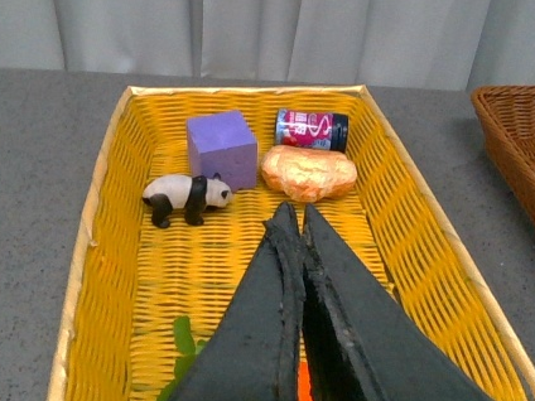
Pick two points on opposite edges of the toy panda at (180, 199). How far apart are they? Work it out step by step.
Real span ~ 7.9 cm
Edges: (145, 202), (231, 196)
Span in the image = sqrt((231 - 145)**2 + (202 - 196)**2) = 86 px
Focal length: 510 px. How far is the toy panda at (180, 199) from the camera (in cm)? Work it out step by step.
Depth = focal length * real span / span in the image = 510 * 7.9 / 86 = 46.8 cm
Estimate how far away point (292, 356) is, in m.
0.063
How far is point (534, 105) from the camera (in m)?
0.609
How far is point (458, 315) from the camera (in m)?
0.354
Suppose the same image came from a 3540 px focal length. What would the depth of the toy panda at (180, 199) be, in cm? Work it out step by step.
Depth = focal length * real span / span in the image = 3540 * 7.9 / 86 = 325.2 cm
